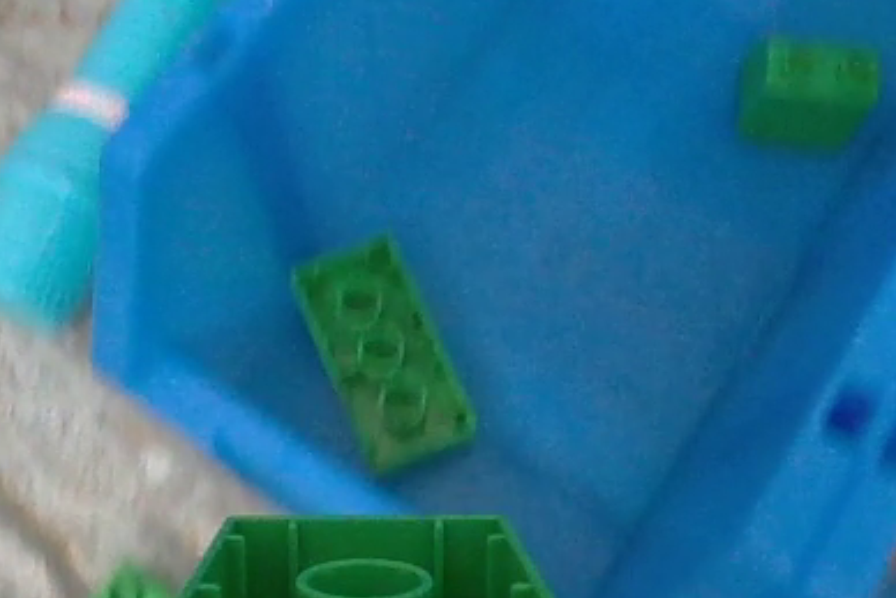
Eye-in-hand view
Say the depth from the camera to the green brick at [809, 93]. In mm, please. roughly 264 millimetres
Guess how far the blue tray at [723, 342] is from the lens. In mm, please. roughly 271 millimetres
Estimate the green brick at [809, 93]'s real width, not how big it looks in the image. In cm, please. roughly 4 centimetres
